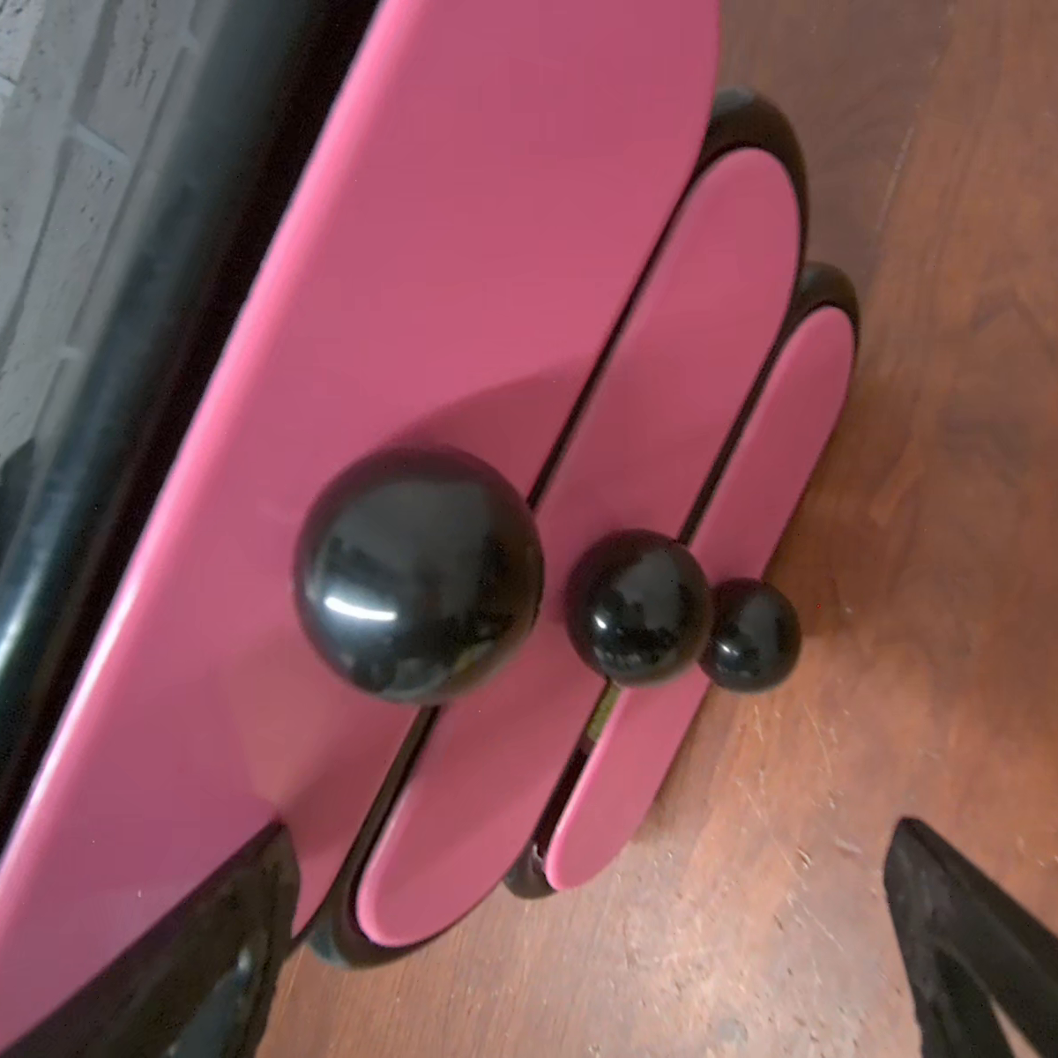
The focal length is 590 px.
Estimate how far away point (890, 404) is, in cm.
19.0
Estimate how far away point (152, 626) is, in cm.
6.9
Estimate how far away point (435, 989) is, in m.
0.24
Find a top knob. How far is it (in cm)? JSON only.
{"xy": [418, 576], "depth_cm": 6.8}
